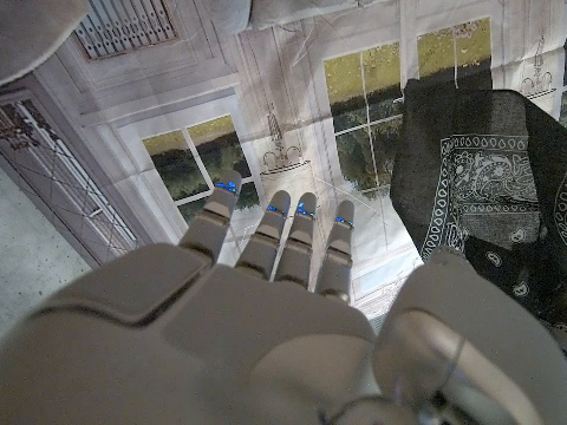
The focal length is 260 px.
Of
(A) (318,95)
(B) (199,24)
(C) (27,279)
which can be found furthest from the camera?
(C) (27,279)

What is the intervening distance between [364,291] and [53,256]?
29.09 inches

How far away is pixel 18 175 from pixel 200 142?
0.286 meters

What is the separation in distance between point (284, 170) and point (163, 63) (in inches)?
10.20

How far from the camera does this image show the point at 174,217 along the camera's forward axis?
601 millimetres

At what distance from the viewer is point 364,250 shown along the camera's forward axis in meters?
0.619

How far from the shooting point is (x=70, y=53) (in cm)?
45.5

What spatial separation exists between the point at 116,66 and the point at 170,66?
0.079 m

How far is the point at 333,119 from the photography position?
52.4 cm

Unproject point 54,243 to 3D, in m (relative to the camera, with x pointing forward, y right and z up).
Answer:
(0.682, -0.509, -0.067)

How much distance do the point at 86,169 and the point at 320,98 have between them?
0.435 m

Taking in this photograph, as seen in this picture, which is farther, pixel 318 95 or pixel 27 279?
pixel 27 279

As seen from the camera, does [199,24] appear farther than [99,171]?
No

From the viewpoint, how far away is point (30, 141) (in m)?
0.481

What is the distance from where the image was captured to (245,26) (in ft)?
1.513

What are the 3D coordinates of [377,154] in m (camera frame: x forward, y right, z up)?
(0.551, 0.206, 0.118)

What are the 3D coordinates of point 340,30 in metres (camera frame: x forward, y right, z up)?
(0.465, 0.104, 0.299)

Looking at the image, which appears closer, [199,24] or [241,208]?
[199,24]

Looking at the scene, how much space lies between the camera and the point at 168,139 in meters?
0.529

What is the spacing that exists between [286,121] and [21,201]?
56.8 centimetres

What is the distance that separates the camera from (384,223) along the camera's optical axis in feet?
1.936

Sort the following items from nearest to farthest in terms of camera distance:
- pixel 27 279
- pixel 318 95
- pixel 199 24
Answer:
pixel 199 24 < pixel 318 95 < pixel 27 279

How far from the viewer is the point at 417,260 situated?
0.686 metres
